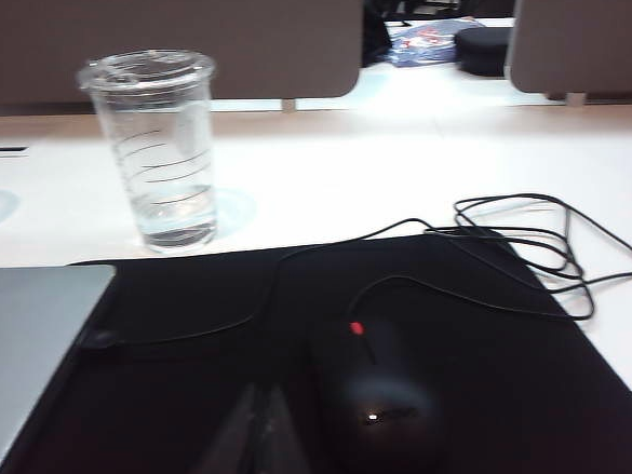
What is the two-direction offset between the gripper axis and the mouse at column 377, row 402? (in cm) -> You'd move 3.8 cm right and 11.4 cm down.
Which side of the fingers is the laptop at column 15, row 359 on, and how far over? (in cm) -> It comes to 16.0 cm left.
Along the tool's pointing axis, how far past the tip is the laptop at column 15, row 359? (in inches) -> I'd say 5.1 in.
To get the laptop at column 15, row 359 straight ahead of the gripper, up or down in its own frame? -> It's down in the gripper's frame.
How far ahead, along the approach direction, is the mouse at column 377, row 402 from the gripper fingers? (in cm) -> Looks like 9.1 cm.
